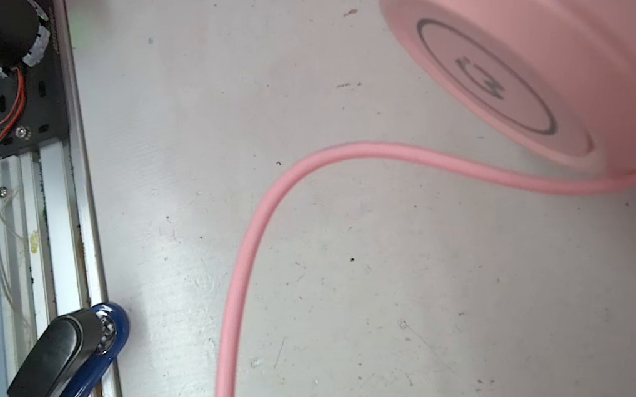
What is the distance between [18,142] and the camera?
31.3cm

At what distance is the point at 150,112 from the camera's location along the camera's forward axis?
1.072 ft

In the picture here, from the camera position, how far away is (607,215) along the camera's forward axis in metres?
0.307

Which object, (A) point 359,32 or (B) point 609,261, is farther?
(A) point 359,32

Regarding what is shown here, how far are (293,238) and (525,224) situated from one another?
0.148 metres

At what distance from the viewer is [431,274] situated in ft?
0.984

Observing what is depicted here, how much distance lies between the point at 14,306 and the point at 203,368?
16.4cm

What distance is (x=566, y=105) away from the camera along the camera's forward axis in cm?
11.7

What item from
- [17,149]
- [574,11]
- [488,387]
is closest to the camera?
[574,11]

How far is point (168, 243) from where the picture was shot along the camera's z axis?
1.000 ft

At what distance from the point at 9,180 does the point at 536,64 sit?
372 millimetres

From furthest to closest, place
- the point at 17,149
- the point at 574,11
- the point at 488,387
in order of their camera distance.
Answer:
the point at 17,149 → the point at 488,387 → the point at 574,11

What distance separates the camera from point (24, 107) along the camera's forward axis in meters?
0.318

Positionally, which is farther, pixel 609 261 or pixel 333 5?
pixel 333 5

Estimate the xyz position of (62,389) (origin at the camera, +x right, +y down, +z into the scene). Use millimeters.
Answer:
(-169, 119, 247)

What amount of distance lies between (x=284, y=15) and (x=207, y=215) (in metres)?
0.163

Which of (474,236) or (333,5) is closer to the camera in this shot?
(474,236)

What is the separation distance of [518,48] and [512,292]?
0.218 m

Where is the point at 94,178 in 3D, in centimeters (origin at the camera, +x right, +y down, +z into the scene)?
(-18.5, -1.5, 31.6)

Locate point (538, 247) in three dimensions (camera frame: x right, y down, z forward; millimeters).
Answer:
(133, 29, 303)

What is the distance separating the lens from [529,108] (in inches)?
5.31

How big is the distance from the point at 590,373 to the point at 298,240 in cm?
18.5

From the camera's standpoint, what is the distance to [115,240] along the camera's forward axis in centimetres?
30.6
